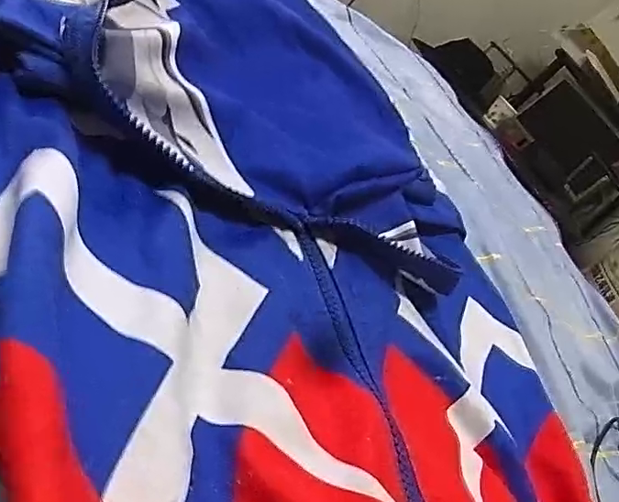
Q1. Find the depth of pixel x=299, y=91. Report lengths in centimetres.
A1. Around 30.6 cm.

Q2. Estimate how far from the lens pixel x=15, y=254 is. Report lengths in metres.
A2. Around 0.123 m.

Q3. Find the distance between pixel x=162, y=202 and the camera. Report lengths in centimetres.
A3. Around 20.2 cm.

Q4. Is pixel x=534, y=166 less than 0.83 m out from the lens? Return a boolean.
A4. False

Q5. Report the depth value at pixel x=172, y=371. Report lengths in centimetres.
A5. Around 14.7 cm.

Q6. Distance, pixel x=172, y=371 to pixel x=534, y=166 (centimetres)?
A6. Around 163.2 cm.

